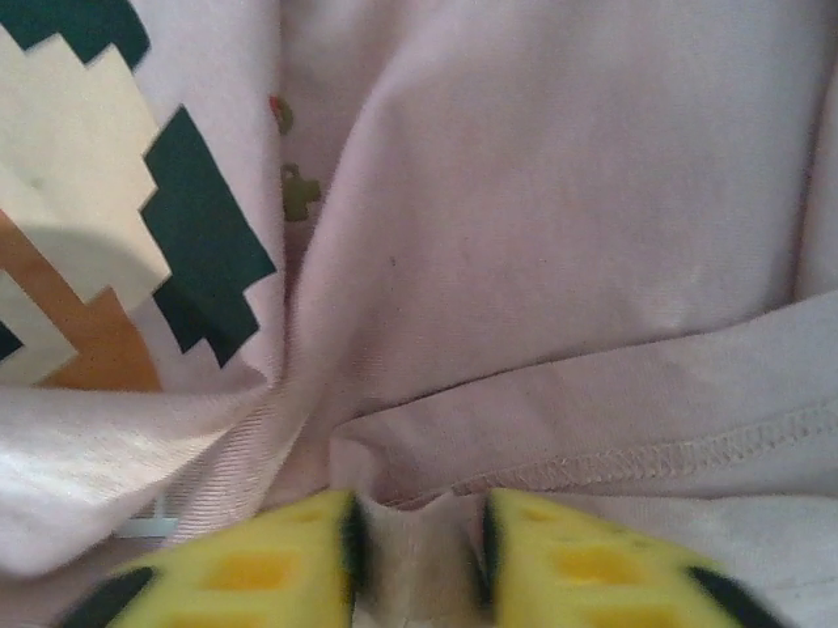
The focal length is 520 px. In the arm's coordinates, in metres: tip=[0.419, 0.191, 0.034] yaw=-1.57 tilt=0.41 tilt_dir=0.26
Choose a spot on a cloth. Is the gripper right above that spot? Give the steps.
Cloth: at (547, 268)
Where the gripper would land: (422, 513)
Offset right in the image ≈ 0.023 m
Offset up in the image ≈ 0.044 m
Image right, in the arm's axes = (cos(yaw), sin(yaw)) = (cos(-1.57), sin(-1.57)) = (0.001, -1.000)
Image up, in the arm's axes = (-sin(yaw), cos(yaw)) = (1.000, 0.001)
Move = offset right * image right + offset up * image up = 0.023 * (0.001, -1.000) + 0.044 * (1.000, 0.001) = (0.044, -0.023) m
Goal = tip + move = (0.419, 0.191) + (0.044, -0.023) = (0.463, 0.168) m
Distance to move = sqrt(0.044^2 + (-0.023)^2) = 0.050 m
Lined up (within 0.02 m)? 0.050 >= 0.02, so no
